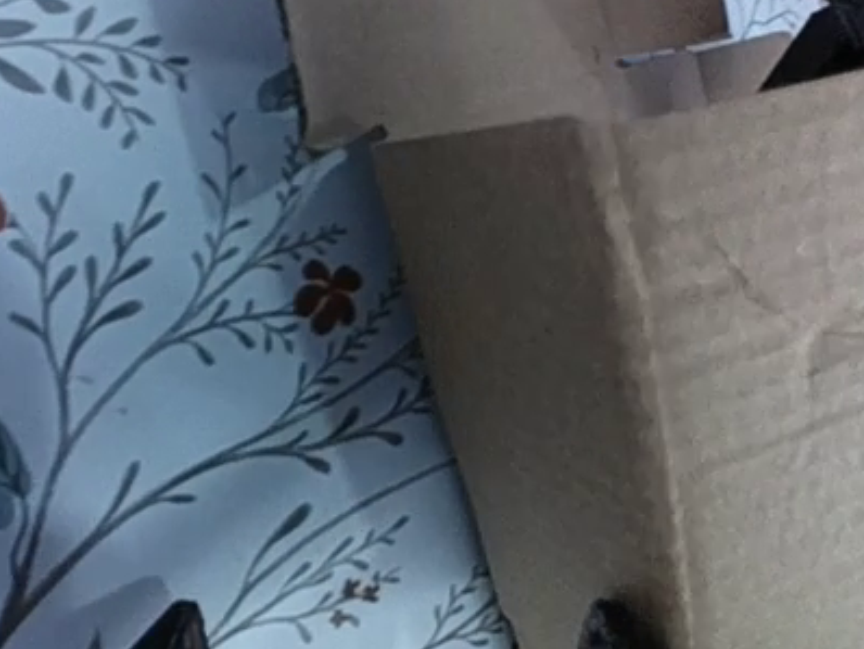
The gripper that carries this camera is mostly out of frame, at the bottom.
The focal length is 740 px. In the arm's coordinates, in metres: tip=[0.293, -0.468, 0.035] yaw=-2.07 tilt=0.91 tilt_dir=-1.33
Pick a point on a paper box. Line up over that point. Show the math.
Paper box: pixel (747, 335)
Going straight down, the gripper lands at: (260, 586)
Offset right in the image ≈ 0.011 m
Offset up in the image ≈ 0.041 m
Image right, in the arm's axes = (cos(yaw), sin(yaw)) = (cos(-2.07), sin(-2.07)) = (-0.479, -0.878)
Image up, in the arm's axes = (-sin(yaw), cos(yaw)) = (0.878, -0.479)
Move = offset right · image right + offset up · image up = 0.011 · (-0.479, -0.878) + 0.041 · (0.878, -0.479) = (0.031, -0.029) m
Goal = tip + move = (0.293, -0.468) + (0.031, -0.029) = (0.324, -0.497) m
Distance to move = √(0.031² + (-0.029)²) = 0.042 m
Lined up already (within 0.02 m)? 0.042 ≥ 0.02, so no
